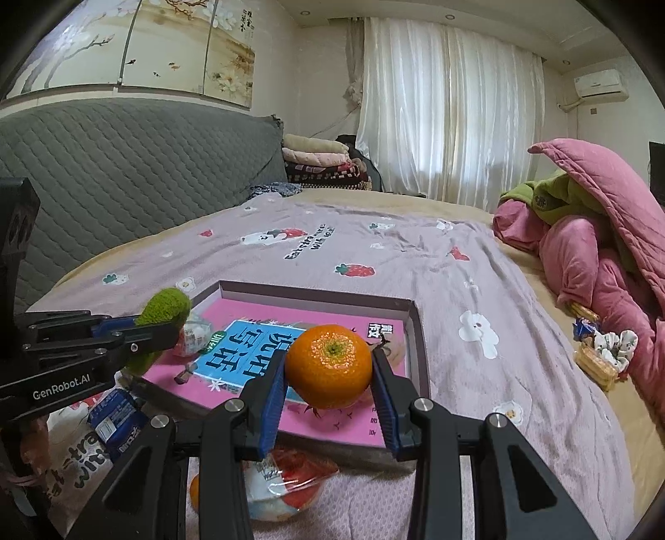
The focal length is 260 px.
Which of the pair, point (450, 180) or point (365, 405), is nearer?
point (365, 405)

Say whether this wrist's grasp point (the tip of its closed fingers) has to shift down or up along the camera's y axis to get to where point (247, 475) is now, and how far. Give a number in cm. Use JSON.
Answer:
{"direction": "down", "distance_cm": 6.6}

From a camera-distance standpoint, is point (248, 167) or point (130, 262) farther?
point (248, 167)

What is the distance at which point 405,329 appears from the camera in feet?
1.035

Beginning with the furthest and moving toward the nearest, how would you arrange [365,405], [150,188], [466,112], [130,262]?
[466,112], [150,188], [130,262], [365,405]

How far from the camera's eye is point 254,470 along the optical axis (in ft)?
0.369

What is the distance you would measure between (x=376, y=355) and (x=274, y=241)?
0.545 meters

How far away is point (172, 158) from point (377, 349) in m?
1.092

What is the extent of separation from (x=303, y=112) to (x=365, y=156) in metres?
0.902

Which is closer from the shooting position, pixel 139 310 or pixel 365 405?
pixel 365 405

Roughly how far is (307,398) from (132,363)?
5.12 inches

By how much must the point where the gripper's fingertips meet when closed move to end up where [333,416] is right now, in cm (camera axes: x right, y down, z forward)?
(0.2, 7.0, 6.9)

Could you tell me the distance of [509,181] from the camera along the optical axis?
6.968ft

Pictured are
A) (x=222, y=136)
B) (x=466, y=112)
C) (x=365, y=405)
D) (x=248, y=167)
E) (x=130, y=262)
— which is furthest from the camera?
(x=466, y=112)

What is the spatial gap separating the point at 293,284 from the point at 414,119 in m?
2.627

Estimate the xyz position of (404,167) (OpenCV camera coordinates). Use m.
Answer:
(0.778, -1.301, 2.383)

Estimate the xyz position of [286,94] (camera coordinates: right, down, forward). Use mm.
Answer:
(-447, -1998, 1996)

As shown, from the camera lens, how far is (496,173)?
2.138 metres

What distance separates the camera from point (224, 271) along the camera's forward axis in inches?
18.44

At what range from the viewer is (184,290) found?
1.278ft

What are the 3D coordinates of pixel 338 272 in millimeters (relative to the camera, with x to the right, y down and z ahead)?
(17, -35, 487)

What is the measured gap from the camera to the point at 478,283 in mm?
445

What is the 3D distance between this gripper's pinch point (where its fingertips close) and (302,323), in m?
0.207

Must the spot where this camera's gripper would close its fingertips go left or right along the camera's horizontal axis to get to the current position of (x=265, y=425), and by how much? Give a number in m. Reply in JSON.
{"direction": "left", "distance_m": 0.022}

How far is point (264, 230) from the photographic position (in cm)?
68.5

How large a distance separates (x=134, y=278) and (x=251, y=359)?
1.236 ft

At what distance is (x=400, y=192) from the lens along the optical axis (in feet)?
8.221
